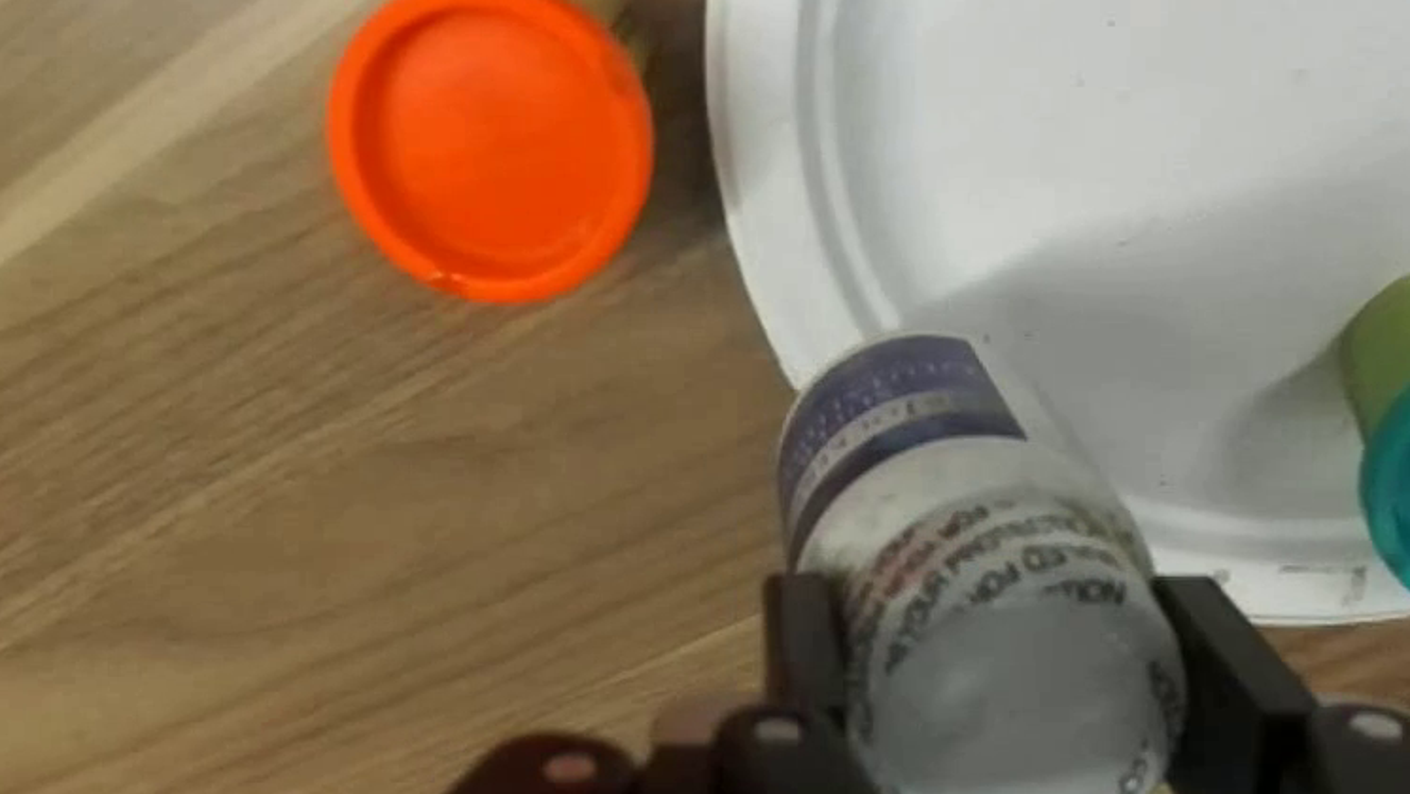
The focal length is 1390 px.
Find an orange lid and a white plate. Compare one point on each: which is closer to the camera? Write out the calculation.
Orange lid: pixel (488, 118), depth ≈ 21.5 cm
White plate: pixel (1186, 51), depth ≈ 24.5 cm
Compare the depths: 21.5 < 24.5
Closer: orange lid
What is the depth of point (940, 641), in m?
0.148
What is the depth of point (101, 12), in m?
0.269
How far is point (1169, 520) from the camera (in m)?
0.281
